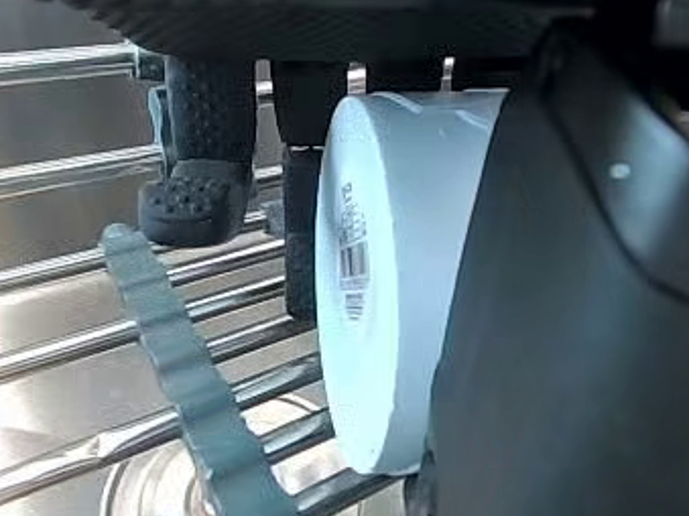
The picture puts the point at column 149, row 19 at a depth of 76mm.
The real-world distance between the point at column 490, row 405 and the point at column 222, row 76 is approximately 88mm.
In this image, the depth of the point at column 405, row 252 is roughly 80mm.
